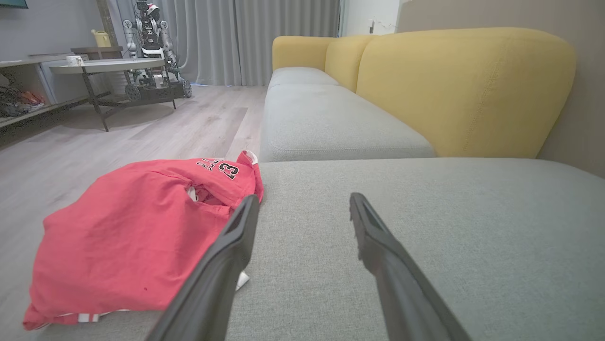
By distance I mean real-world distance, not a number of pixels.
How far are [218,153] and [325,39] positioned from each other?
6.194ft

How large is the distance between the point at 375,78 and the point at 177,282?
1.33 meters

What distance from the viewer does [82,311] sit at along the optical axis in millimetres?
201

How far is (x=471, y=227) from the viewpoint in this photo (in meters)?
0.32

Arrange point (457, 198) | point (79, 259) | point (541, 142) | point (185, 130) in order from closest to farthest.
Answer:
point (79, 259)
point (457, 198)
point (541, 142)
point (185, 130)

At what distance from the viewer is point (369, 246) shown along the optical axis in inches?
3.06

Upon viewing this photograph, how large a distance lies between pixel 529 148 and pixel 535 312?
2.227 ft

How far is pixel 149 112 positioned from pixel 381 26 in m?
2.17

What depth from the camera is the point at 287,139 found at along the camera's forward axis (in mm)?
706

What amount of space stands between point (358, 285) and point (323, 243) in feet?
0.21

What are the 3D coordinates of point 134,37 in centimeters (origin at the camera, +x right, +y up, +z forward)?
(-161.1, 124.1, 222.7)

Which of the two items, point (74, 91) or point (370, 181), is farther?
point (74, 91)

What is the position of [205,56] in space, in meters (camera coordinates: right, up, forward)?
(-1.315, 1.516, 3.267)

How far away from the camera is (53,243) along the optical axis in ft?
0.71

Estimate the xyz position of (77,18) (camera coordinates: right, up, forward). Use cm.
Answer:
(-221.6, 145.3, 219.3)

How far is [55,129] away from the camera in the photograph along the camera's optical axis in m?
1.70

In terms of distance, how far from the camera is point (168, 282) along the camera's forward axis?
22.2cm

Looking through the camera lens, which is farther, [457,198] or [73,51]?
[73,51]

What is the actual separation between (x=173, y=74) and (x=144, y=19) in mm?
560

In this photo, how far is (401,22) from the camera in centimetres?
157.8

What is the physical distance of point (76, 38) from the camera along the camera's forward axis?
7.213ft

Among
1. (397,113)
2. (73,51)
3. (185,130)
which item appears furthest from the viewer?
(73,51)

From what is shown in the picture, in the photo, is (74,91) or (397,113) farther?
(74,91)
